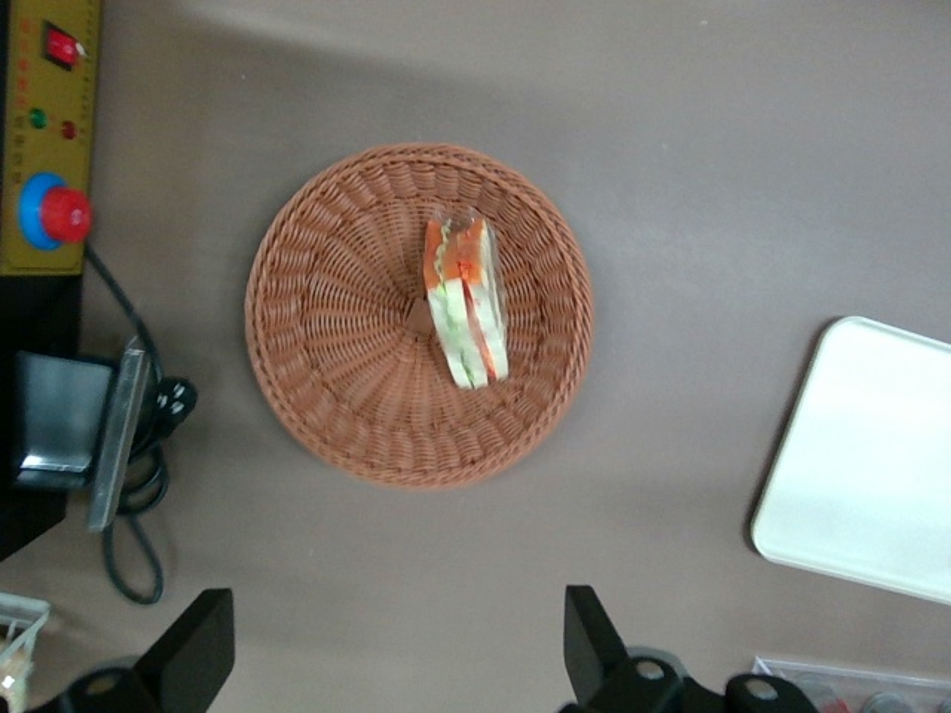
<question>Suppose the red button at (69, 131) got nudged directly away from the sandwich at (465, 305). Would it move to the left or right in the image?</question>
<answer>left</answer>
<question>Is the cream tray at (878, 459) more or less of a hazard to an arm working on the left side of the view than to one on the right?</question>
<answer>less</answer>
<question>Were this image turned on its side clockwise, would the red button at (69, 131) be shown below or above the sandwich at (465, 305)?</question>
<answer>above</answer>
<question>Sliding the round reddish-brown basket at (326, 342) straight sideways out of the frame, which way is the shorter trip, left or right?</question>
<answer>left</answer>
